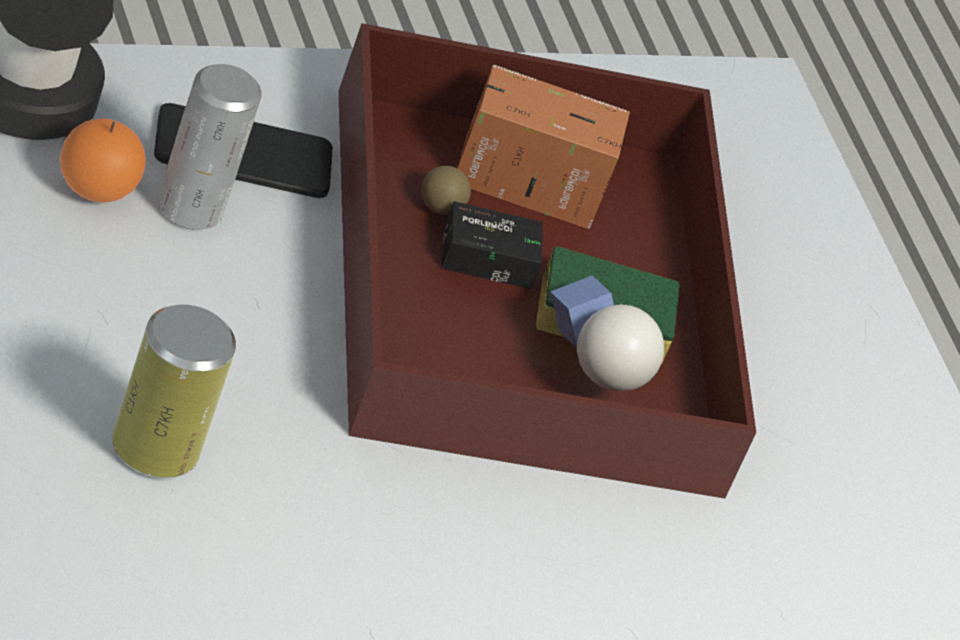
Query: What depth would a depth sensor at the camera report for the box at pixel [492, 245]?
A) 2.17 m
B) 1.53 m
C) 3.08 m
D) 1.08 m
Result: C)
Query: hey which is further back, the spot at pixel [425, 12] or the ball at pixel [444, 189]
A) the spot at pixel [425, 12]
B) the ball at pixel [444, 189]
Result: A)
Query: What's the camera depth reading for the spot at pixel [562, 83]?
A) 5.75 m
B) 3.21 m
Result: B)
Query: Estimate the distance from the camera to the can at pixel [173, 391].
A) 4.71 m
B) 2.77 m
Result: B)
